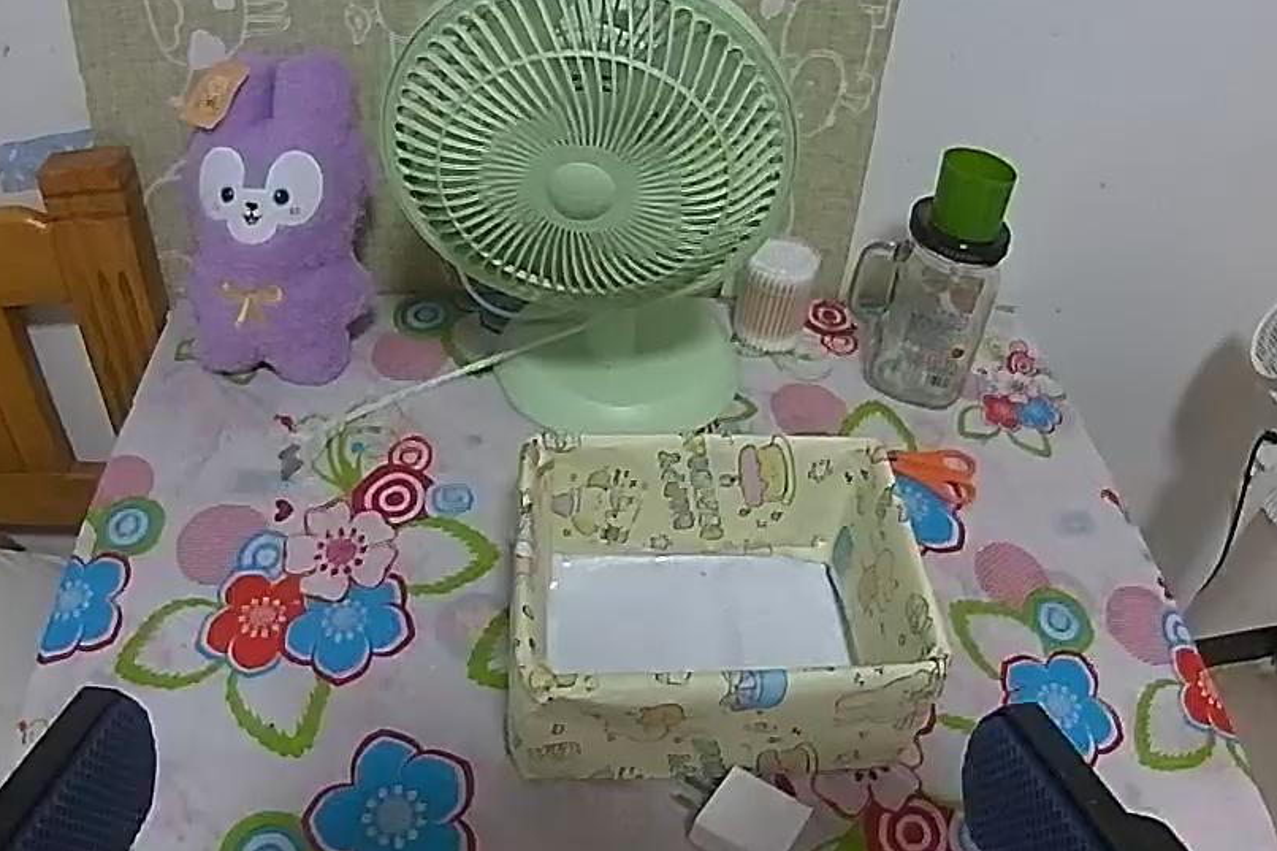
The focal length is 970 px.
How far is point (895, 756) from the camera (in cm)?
45.4
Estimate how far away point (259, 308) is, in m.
0.64
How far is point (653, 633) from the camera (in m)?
0.53
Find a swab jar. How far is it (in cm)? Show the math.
Location: (773, 293)
Opposite edges: (750, 351), (795, 239)
Apparent size = sqrt((795 - 750)^2 + (351 - 239)^2) = 121 px
Real size: about 9.2 cm
Depth = focal length * real size / apparent size = 970 * 9.2 / 121 = 73.8 cm
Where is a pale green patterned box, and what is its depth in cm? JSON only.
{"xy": [726, 710], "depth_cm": 40.6}
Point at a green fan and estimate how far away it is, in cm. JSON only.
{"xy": [588, 183], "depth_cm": 47.2}
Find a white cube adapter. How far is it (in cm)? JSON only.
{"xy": [751, 821], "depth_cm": 42.4}
